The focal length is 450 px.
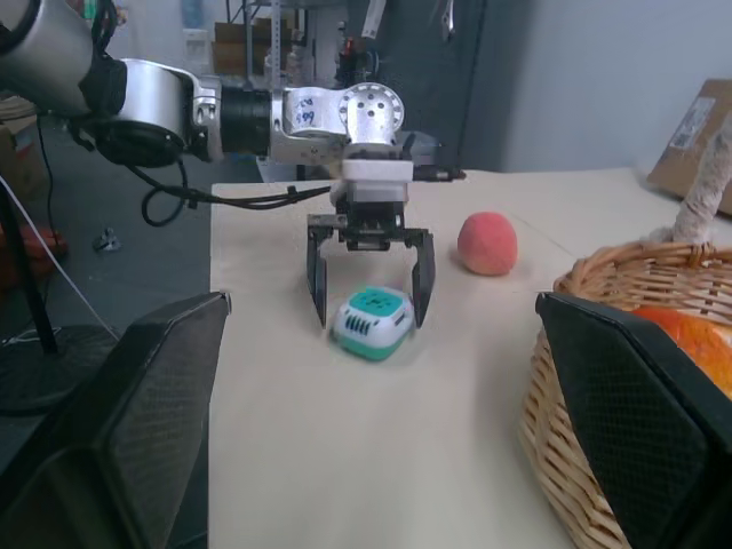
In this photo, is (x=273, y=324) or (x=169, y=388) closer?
(x=169, y=388)

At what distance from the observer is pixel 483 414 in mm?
282

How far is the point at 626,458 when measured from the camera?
70 mm

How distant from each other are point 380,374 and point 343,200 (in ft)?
0.449

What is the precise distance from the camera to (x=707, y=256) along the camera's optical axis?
0.281m

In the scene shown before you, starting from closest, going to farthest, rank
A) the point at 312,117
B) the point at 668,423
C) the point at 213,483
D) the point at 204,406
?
the point at 668,423, the point at 204,406, the point at 213,483, the point at 312,117

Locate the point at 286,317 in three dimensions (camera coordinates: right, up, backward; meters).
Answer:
(-0.059, -0.037, -0.374)

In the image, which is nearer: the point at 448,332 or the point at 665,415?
the point at 665,415

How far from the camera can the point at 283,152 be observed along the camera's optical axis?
0.380 meters

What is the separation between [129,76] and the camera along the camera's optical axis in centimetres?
31.8

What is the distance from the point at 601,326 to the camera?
0.078 meters

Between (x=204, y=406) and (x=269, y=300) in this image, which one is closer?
(x=204, y=406)

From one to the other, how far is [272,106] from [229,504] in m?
0.286

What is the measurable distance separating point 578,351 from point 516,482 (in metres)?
0.186

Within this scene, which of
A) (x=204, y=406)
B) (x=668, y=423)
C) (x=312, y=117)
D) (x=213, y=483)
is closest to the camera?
(x=668, y=423)

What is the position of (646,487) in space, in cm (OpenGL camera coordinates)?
(4.2, -3.1, -6.5)

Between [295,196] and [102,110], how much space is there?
198mm

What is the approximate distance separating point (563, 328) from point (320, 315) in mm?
262

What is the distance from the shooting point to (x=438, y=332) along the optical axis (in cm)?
36.0

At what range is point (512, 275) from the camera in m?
0.450

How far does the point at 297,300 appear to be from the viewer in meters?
0.396

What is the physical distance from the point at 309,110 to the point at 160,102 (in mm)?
110

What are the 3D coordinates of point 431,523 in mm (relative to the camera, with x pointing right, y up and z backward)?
(36, -123, -218)
